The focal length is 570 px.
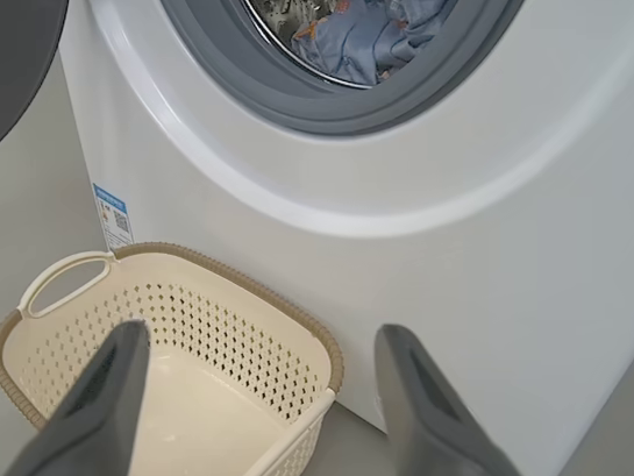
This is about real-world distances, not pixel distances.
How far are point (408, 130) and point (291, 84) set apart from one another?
124mm

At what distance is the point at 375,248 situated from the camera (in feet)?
1.465

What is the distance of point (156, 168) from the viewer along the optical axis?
1.884 feet

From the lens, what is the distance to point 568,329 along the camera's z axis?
14.98 inches

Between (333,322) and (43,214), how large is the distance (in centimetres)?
56.0

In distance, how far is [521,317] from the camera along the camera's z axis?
39.7 cm

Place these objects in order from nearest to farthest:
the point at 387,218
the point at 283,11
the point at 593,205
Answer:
the point at 593,205 → the point at 387,218 → the point at 283,11

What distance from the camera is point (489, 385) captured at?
0.443 metres

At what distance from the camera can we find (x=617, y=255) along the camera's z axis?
1.108ft

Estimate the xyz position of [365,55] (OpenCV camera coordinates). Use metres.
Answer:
(0.042, -0.161, 0.515)

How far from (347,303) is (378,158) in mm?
134

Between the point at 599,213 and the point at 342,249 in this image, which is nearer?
the point at 599,213

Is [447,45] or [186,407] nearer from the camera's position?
[447,45]

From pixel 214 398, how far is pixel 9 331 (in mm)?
221

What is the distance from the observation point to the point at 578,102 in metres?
0.323

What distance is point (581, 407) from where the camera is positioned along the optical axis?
15.83 inches

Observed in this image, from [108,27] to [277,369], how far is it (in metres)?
0.361

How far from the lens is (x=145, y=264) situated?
1.948 ft

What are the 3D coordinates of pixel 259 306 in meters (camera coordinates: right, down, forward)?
(-0.055, 0.065, 0.548)

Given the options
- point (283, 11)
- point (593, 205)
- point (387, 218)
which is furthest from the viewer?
point (283, 11)

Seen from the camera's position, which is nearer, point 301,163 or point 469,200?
point 469,200

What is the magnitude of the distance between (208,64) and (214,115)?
0.150ft

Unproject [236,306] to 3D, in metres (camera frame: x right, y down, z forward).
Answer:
(-0.080, 0.068, 0.567)
